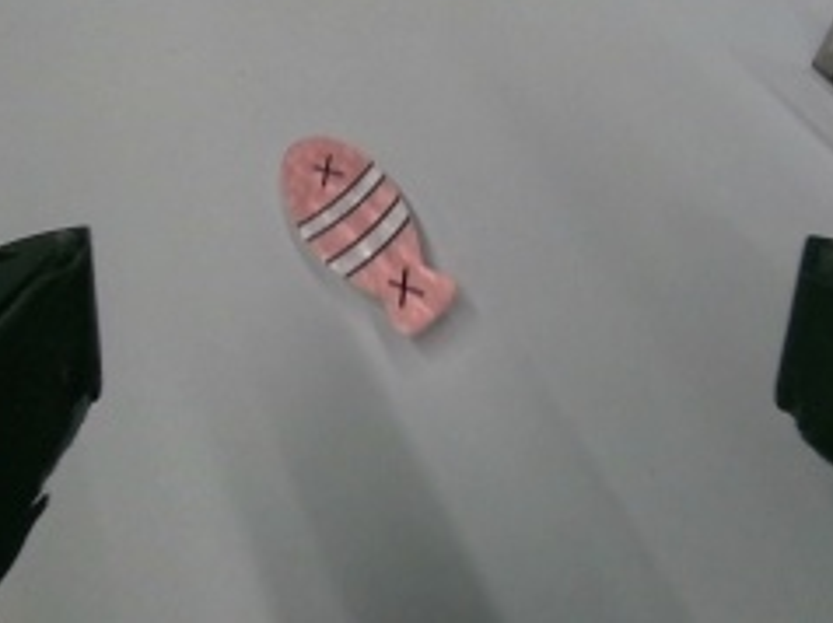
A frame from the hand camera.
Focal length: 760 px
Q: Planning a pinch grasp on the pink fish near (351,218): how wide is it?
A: 0.9 inches.
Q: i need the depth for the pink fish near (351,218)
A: 6.7 inches.
